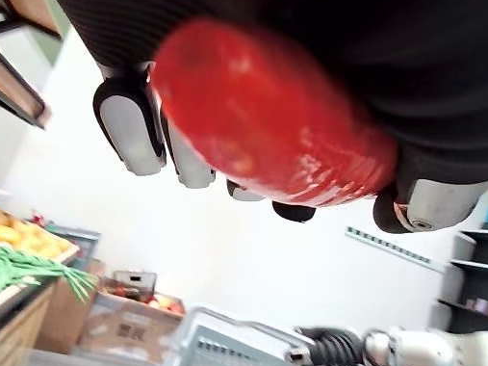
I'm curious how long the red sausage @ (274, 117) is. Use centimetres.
5.8
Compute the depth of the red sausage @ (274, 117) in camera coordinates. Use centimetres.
5.5
